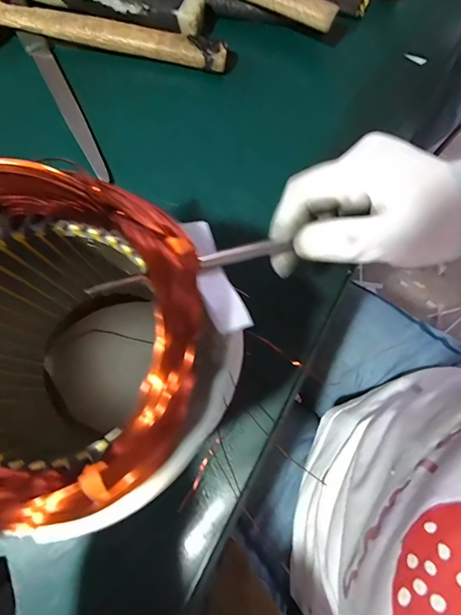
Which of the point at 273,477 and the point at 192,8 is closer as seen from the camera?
the point at 192,8

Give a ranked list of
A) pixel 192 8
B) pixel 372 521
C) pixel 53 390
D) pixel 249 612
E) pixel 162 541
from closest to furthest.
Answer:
pixel 372 521 → pixel 53 390 → pixel 192 8 → pixel 162 541 → pixel 249 612

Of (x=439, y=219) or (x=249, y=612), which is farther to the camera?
(x=249, y=612)

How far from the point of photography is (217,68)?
1.128 feet

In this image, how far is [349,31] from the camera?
36.8 centimetres

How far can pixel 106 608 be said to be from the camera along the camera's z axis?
0.346 meters

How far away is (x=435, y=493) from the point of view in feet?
0.651

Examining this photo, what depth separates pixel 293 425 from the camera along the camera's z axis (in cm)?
51.1

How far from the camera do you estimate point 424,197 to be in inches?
7.31

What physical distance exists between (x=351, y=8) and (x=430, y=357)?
40.1 centimetres

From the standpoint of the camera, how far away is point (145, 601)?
381 millimetres

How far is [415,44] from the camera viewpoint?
0.376 meters

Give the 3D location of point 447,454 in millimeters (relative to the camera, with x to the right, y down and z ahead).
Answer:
(133, 90, 225)

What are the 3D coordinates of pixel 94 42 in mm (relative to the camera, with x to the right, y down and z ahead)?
(-129, -250, 345)

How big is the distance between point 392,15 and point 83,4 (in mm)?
308

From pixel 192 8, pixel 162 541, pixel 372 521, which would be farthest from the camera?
pixel 162 541

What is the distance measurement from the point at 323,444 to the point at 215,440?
0.571ft

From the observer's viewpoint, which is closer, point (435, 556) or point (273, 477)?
point (435, 556)

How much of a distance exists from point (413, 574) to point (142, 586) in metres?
0.329

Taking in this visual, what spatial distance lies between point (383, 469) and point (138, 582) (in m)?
0.294

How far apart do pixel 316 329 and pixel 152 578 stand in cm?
33.4

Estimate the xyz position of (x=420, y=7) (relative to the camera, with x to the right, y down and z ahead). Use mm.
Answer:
(193, -305, 373)

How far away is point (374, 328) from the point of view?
49.8 cm
